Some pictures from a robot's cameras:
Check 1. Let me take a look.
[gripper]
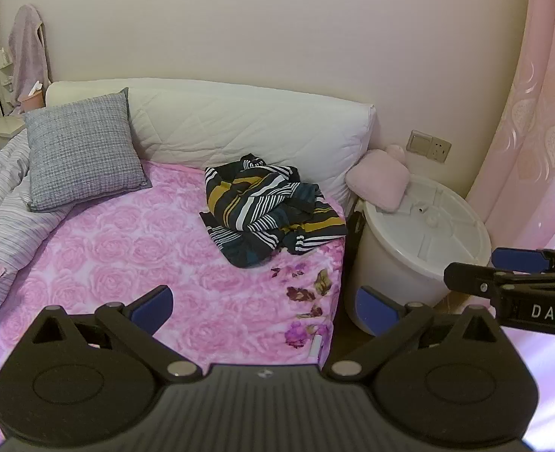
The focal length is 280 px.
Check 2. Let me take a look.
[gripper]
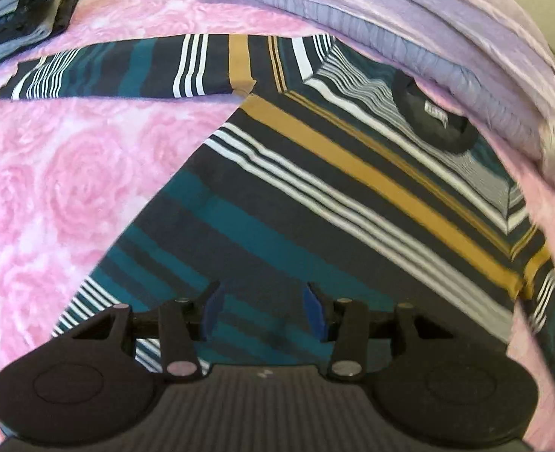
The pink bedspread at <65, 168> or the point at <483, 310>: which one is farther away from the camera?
The point at <483, 310>.
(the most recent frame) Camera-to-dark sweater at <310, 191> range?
27.3 centimetres.
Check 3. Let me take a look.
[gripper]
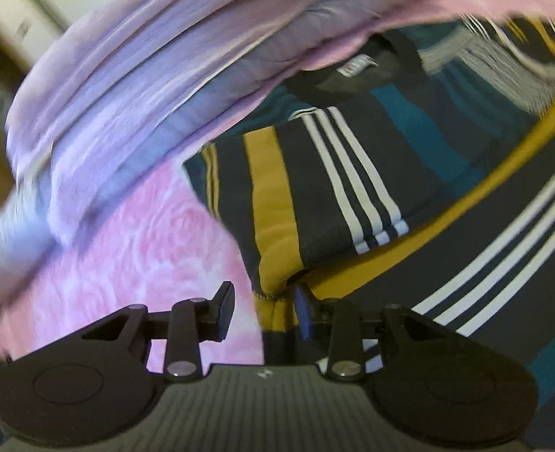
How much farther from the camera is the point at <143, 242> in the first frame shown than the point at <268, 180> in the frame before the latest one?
45.6 centimetres.
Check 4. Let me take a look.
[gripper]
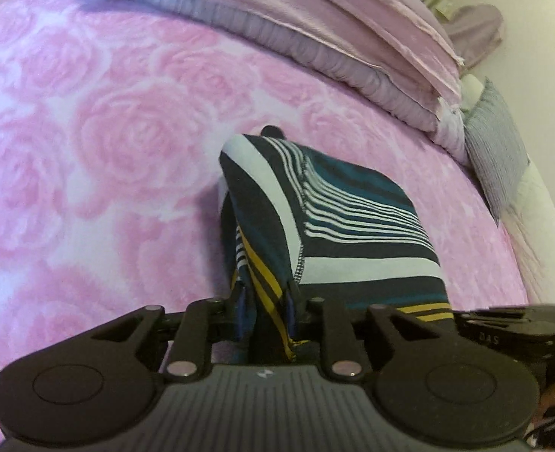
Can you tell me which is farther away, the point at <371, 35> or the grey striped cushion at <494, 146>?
The grey striped cushion at <494, 146>.
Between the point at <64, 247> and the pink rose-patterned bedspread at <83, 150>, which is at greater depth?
The pink rose-patterned bedspread at <83, 150>.
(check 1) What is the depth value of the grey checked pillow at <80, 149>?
75.6 centimetres.
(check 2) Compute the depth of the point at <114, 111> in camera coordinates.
26.7 centimetres.
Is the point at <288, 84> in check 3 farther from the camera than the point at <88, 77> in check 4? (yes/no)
Yes.
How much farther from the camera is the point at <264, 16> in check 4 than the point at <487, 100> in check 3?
16.7 centimetres.
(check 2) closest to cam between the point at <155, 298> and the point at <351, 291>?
The point at <155, 298>.
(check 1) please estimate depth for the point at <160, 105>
86.1 centimetres.
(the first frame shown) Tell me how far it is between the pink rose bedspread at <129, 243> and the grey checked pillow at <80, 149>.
39.5 centimetres.
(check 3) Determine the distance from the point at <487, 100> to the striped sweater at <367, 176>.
13.9 centimetres.
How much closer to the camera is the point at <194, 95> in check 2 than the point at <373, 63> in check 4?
15.3 centimetres.
